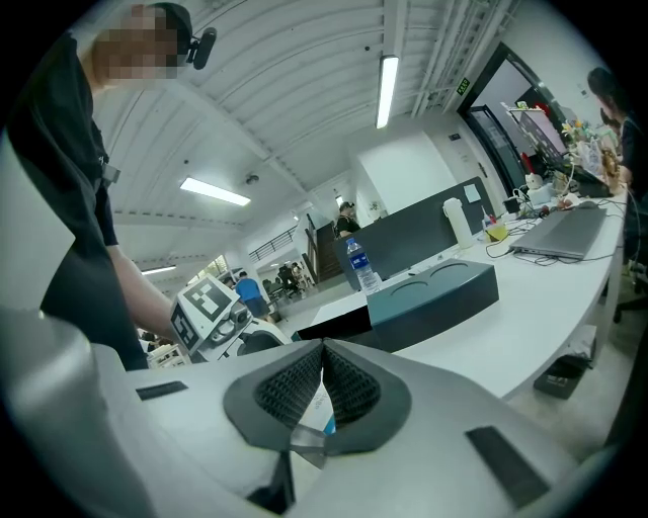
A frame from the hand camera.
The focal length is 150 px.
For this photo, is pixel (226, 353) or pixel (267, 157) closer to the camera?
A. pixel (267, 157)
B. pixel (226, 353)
B.
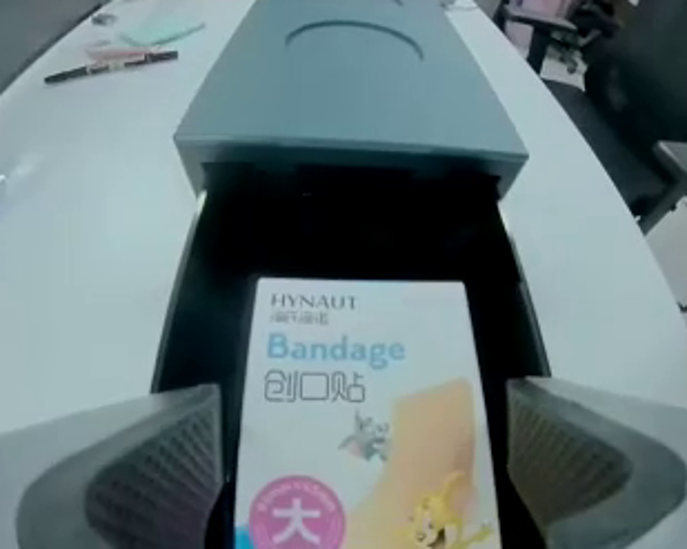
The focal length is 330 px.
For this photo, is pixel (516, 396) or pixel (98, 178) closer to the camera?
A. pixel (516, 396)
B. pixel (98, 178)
A.
